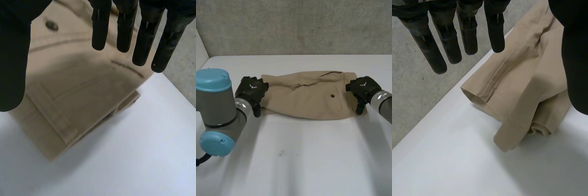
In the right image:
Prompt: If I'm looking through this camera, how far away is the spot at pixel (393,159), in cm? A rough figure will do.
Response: The camera is 54 cm from the spot at pixel (393,159).

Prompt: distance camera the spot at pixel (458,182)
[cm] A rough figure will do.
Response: Roughly 34 cm.

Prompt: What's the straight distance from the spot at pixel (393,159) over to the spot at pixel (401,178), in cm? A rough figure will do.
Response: Close to 12 cm.

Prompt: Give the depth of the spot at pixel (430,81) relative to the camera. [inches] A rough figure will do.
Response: I'd estimate 24 in.

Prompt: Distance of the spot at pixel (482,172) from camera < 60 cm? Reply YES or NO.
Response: YES.

